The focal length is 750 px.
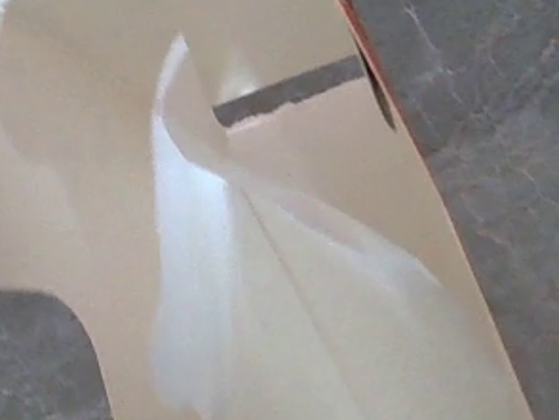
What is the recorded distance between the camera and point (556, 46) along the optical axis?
0.219 meters

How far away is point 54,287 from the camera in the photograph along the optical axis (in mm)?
113

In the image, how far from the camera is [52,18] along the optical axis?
0.346ft

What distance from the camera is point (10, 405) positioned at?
219 mm

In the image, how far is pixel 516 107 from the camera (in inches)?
8.56

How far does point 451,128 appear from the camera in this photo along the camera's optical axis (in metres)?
0.218

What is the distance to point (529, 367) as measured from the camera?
206 millimetres

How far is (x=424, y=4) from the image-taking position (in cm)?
22.5

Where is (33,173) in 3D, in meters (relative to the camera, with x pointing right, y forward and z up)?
(-0.036, 0.106, 0.005)

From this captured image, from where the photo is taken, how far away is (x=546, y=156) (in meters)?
0.214

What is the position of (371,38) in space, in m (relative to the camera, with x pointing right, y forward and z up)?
(0.027, 0.225, 0.051)

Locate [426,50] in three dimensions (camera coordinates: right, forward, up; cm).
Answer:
(4.3, 22.2, 4.7)
